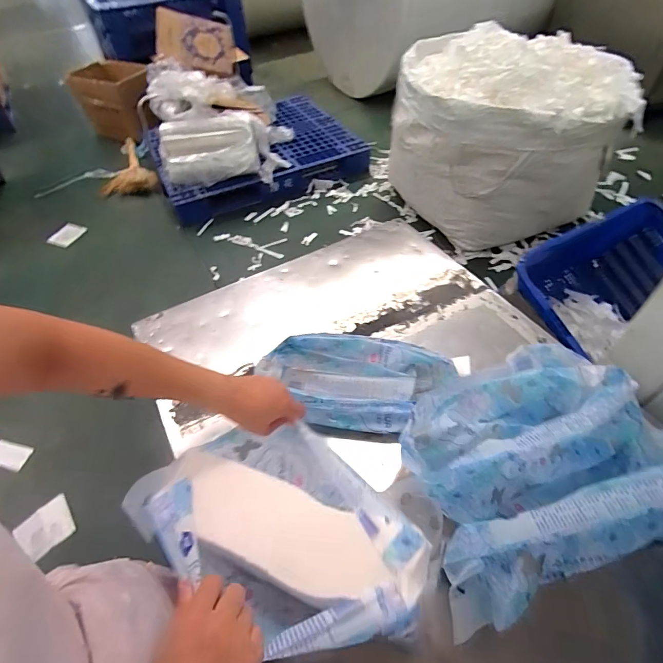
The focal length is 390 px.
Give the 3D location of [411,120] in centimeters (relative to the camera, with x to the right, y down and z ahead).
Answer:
(40.1, -105.3, 196.7)

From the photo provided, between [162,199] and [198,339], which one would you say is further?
[162,199]

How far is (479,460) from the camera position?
0.482 meters

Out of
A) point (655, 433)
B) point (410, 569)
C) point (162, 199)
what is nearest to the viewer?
point (410, 569)

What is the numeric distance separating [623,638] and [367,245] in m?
0.833

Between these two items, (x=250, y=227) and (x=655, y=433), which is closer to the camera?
(x=655, y=433)

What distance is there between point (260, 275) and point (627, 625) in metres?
0.869

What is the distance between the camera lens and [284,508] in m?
0.440

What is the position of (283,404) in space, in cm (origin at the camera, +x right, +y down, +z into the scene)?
(-6.0, 9.1, 48.9)

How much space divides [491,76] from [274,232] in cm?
133.2

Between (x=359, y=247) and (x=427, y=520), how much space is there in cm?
66.3

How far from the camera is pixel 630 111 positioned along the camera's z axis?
1.718m

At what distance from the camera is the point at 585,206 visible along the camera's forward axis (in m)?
2.047

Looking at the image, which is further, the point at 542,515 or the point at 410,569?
the point at 542,515

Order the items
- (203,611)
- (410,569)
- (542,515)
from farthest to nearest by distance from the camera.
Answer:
(542,515)
(410,569)
(203,611)

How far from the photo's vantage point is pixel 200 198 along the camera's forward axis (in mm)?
2343

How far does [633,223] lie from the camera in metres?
1.535

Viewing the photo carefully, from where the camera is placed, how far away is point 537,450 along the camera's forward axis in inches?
19.02

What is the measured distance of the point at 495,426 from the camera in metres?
0.573

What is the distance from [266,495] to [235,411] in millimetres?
103

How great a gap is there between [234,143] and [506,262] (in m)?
1.675

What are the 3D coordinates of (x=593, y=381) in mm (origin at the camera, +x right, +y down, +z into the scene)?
(393, 75, 591)

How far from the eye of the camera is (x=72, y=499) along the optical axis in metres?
0.616
